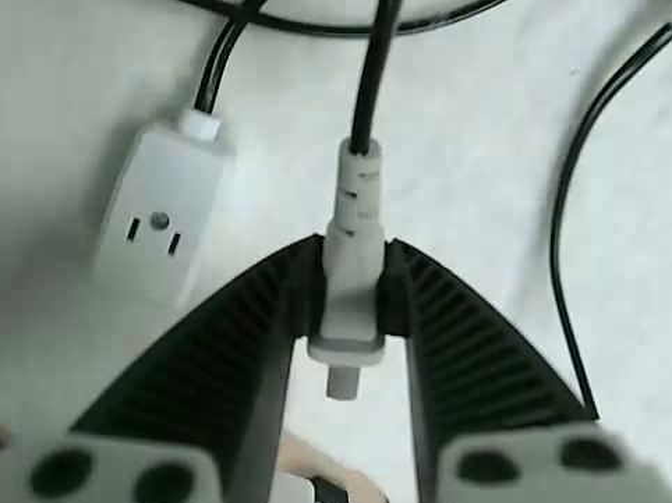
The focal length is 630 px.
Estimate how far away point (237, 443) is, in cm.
8.0
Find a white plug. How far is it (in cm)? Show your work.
Location: (168, 186)
Edges: (137, 294), (186, 110)
Size in pixels = √((186 - 137)² + (294 - 110)²) = 190 px
Physical size ≈ 5.4 cm
Depth = focal length × physical size / size in pixels = 630 × 5.4 / 190 = 17.9 cm
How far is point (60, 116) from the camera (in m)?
0.19
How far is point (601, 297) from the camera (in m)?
0.21
